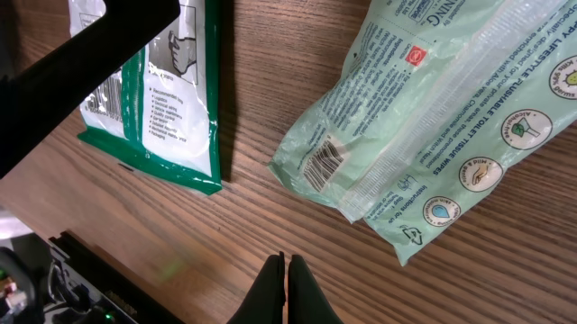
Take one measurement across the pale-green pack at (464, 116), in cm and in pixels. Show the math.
Actual span ≈ 7.1 cm
Edges: (353, 42), (525, 157)
Apparent span = √((525 − 353)² + (157 − 42)²) = 207 px
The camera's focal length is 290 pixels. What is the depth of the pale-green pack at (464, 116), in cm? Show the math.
Distance = focal length × actual span ÷ apparent span = 290 × 7.1 ÷ 207 = 9.9 cm
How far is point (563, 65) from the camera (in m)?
0.08
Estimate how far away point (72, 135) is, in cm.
28.3
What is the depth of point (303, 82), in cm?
14.8
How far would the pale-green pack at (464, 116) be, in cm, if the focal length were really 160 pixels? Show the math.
Distance = focal length × actual span ÷ apparent span = 160 × 7.1 ÷ 207 = 5.5 cm
